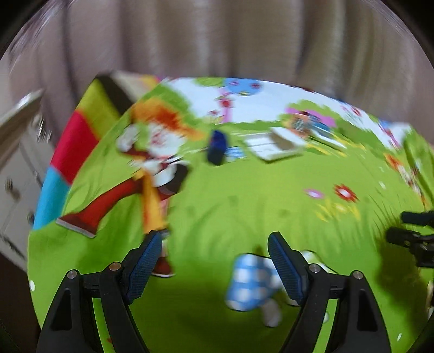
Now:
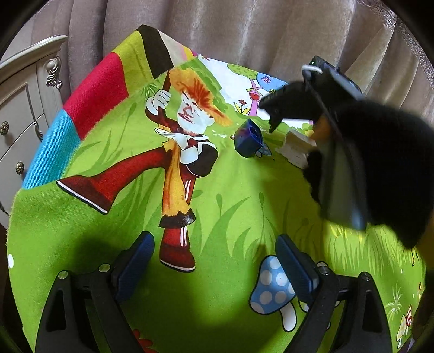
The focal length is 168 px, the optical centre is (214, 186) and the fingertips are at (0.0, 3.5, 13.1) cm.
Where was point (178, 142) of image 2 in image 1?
[146, 169]
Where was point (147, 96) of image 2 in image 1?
[117, 136]
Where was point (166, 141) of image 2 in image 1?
[137, 171]
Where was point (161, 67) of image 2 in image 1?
[124, 105]
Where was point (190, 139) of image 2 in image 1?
[162, 163]
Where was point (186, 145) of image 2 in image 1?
[158, 169]
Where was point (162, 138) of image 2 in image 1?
[133, 170]
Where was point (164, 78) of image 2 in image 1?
[129, 114]
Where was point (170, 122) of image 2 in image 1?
[141, 153]
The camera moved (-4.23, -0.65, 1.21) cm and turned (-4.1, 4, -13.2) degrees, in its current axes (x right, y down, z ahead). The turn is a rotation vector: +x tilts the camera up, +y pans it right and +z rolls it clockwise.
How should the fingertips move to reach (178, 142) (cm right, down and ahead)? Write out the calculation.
Same point in image 1: (146, 169)
Lens distortion: small
Corrected for the turn = (146, 169) rotated by (4.1, -4, 13.2) degrees = (138, 139)
Parallax in x = 138 - 178 = -40 px
Pixels from centre = 138 - 214 = -76 px
Depth = (focal length · move right - pixels from centre · move ahead) / parallax = (168 · (-4.23) - (-76) · 1.21) / (-40) = (-710.64 - (-91.96)) / (-40) = -618.68 / (-40) = 15.5 cm
Right of the camera ≈ -3.5 cm
Down from the camera ≈ -4.3 cm
Offset = (right, down, depth) - fingertips = (-3.5, -4.3, 15.5) - (0.0, 3.5, 13.1) = (-3.5, -7.8, 2.4) cm
Would the fingertips close on that exact spot? no
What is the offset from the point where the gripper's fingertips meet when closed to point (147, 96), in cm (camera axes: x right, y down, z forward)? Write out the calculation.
Same point in image 1: (117, 136)
Lens distortion: too large to triangulate
Depth ≈ 15.2 cm
Right of the camera ≈ -7.2 cm
Down from the camera ≈ -9.7 cm
Offset = (right, down, depth) - fingertips = (-7.2, -9.7, 15.2) - (0.0, 3.5, 13.1) = (-7.2, -13.2, 2.1) cm
Would the fingertips close on that exact spot? no
